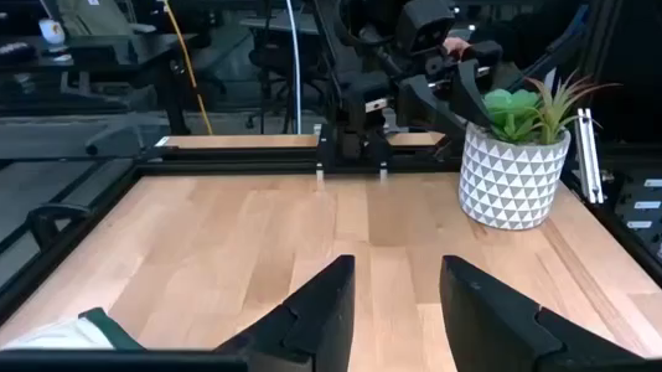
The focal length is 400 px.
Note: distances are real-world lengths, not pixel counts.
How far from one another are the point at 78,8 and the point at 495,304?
3.12 meters

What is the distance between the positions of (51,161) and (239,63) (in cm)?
143.0

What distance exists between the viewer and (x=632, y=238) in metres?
0.50

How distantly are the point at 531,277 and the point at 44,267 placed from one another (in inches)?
22.73

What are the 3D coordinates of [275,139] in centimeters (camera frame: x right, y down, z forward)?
(-10.9, -9.3, 82.3)

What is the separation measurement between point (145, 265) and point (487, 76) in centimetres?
46.9

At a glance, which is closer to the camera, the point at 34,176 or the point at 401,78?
the point at 401,78

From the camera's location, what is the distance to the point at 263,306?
43.6 cm

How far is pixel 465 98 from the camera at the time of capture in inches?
17.28

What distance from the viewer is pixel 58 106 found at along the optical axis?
3.32m

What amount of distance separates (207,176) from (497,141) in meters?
0.47

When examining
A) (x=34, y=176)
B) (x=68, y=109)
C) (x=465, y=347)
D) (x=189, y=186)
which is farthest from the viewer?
(x=68, y=109)

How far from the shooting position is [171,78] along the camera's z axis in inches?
84.43

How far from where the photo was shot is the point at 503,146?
479 mm

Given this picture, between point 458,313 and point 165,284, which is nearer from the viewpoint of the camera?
point 458,313

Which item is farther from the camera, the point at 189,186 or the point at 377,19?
the point at 189,186

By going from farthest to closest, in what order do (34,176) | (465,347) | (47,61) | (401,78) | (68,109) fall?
(68,109), (34,176), (47,61), (401,78), (465,347)

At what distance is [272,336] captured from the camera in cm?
6.2

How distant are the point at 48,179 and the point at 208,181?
8.009 ft

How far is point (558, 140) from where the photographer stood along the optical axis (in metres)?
0.49

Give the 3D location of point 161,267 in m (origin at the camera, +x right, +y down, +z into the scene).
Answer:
(-0.206, 0.100, 0.501)

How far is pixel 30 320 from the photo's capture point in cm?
43.2

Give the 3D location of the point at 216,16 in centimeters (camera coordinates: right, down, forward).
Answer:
(-82.8, -123.0, 302.4)
